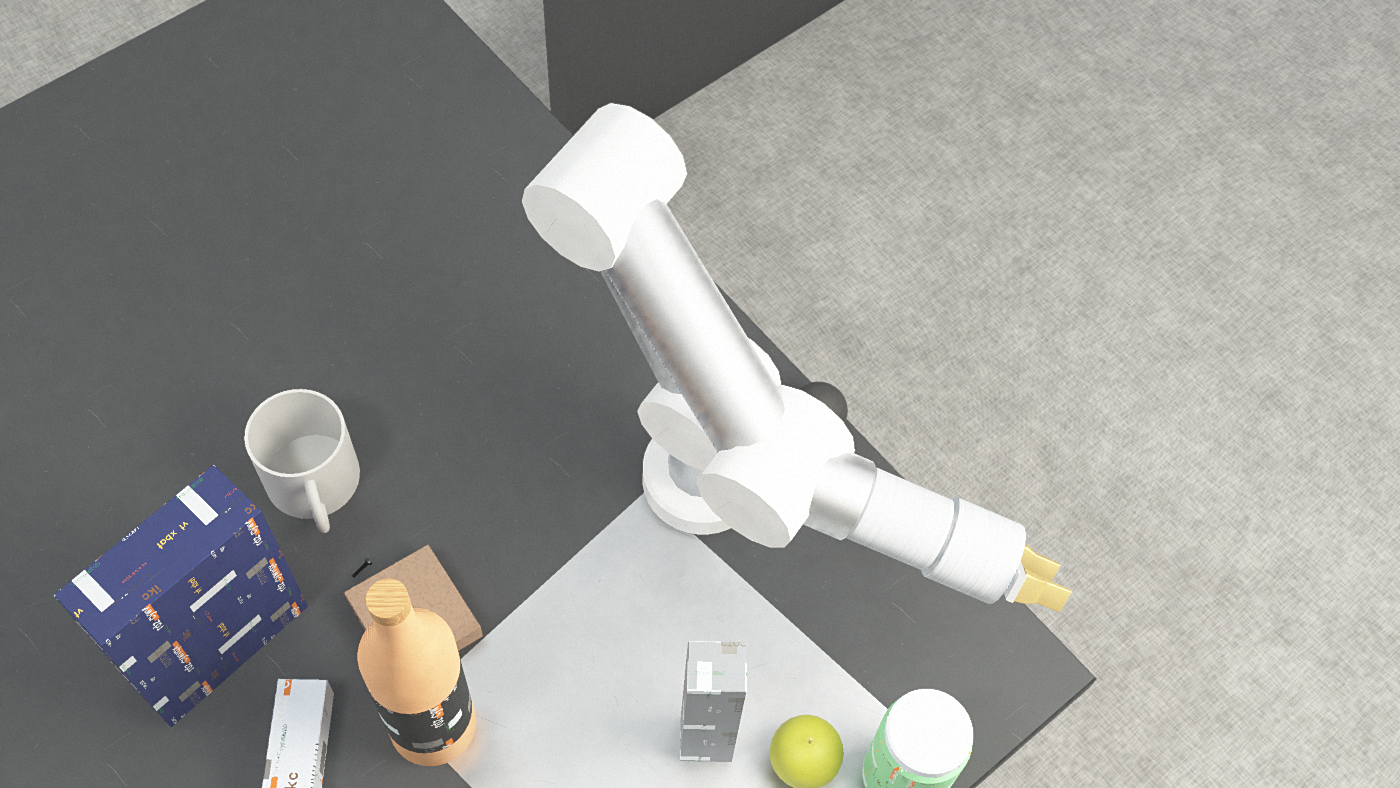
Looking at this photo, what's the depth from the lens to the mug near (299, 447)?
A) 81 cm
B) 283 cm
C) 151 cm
C)

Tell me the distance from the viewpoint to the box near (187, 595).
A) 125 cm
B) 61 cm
A)

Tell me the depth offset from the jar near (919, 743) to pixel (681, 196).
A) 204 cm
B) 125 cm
B)

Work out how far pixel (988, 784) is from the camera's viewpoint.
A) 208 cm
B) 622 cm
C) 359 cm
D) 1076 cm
A)

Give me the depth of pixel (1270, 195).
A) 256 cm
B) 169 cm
A)

